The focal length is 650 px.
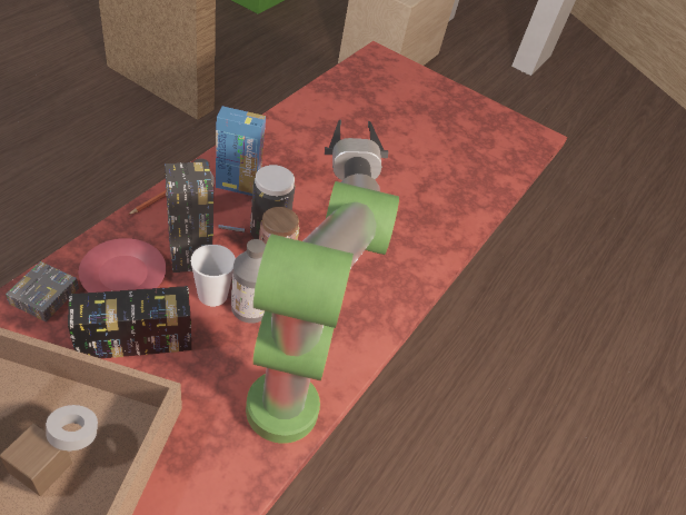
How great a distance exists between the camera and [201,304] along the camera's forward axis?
1.131 metres

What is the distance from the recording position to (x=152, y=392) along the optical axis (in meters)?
0.951

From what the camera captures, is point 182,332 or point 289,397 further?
point 182,332

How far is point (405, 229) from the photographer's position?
1.343m

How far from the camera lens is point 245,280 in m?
1.040

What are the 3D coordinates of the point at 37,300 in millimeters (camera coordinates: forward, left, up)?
(1046, 503, -71)

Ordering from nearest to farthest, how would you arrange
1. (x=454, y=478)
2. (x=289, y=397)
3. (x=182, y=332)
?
(x=289, y=397), (x=182, y=332), (x=454, y=478)

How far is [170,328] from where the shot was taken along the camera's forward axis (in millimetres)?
1006

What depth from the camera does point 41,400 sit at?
3.141 feet

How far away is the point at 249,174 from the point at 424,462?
3.100ft

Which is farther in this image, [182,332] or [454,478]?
[454,478]

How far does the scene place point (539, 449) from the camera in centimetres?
182.9

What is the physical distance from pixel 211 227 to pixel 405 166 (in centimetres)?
54.8

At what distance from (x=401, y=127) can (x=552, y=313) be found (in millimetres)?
968

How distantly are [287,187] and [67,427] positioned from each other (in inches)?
21.10

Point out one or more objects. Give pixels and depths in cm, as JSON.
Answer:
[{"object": "box", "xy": [238, 149], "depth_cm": 125.4}, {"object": "cup", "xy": [212, 265], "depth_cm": 113.3}, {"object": "block", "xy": [35, 459], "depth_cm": 83.8}]

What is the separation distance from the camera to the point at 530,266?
232.4 cm

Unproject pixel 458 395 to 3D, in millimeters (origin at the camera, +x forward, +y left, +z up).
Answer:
(1907, -342, -408)
